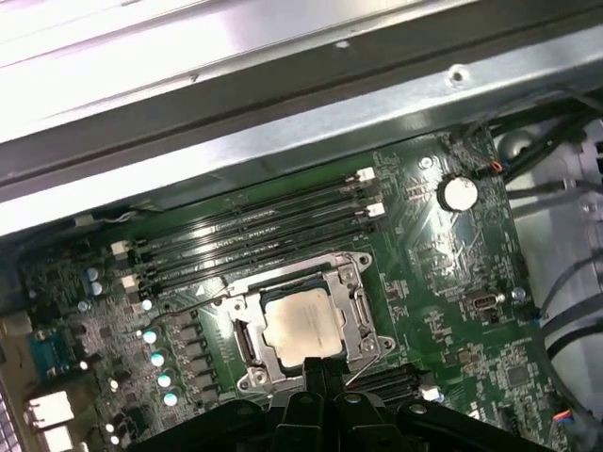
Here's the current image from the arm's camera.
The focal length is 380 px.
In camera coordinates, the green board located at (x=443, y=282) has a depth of 0.236 metres.
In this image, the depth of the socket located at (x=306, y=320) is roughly 0.229 metres.
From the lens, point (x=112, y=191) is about 0.081 metres away.
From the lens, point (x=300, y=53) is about 0.078 metres away.
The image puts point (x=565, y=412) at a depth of 0.222 metres.
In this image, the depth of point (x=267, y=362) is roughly 0.232 metres.
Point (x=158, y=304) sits 0.237 metres from the camera.
